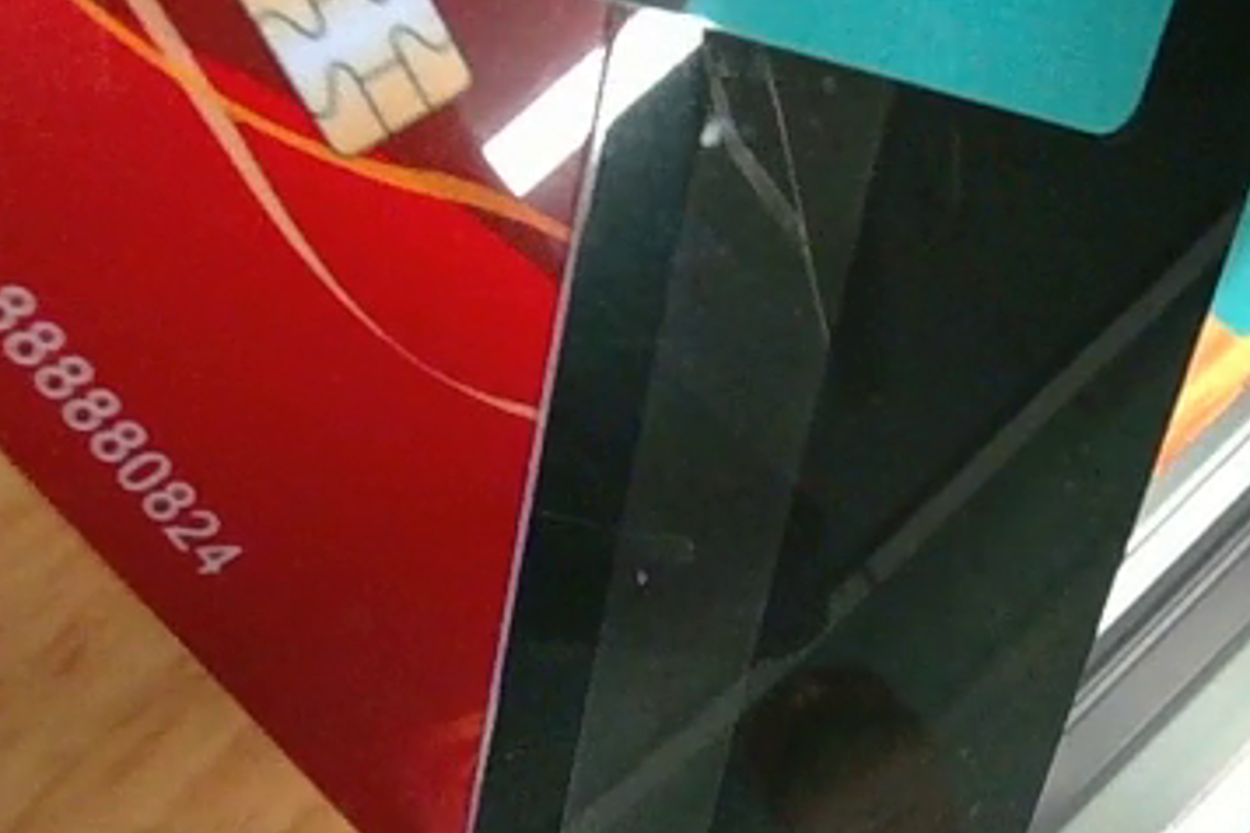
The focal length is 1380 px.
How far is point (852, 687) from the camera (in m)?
0.107
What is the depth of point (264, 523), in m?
0.078
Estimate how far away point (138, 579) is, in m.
0.076
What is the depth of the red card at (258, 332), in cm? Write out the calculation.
Real size ≈ 4.0 cm
Edge pixels: (66, 512), (604, 11)
Size in pixels = √((604 − 66)² + (512 − 11)²) = 735 px
Distance from the camera = focal length × real size ÷ size in pixels = 1380 × 4.0 ÷ 735 = 7.5 cm
